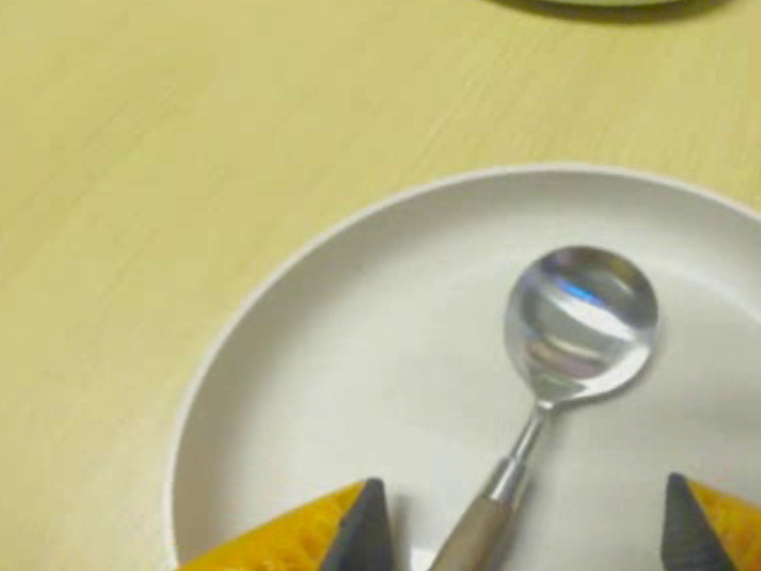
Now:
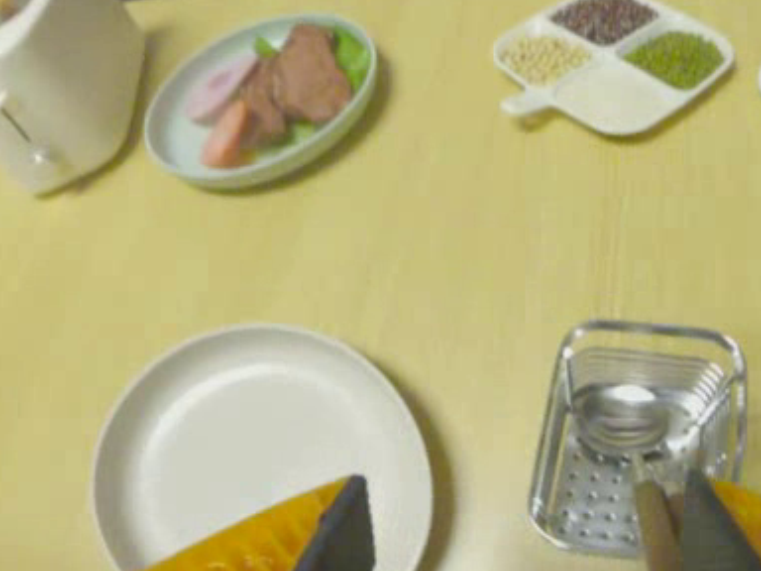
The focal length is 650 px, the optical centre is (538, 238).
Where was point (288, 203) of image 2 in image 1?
[622, 41]
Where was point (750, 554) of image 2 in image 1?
on the gripper
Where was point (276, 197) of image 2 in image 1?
[602, 30]
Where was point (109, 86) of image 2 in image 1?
out of view
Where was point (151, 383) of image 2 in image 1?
[378, 223]
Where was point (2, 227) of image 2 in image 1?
out of view
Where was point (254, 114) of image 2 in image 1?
out of view
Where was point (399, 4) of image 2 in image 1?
out of view
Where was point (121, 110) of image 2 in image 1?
out of view
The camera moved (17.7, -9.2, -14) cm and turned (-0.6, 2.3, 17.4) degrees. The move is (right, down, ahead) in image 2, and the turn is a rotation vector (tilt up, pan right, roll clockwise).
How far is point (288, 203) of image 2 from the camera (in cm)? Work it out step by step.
In image 1: (622, 41)
Lens distortion: too large to triangulate
Depth ≈ 45.6 cm
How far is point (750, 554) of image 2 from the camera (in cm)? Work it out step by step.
In image 1: it moves with the camera, so can't triangulate
Depth ≈ 10.1 cm
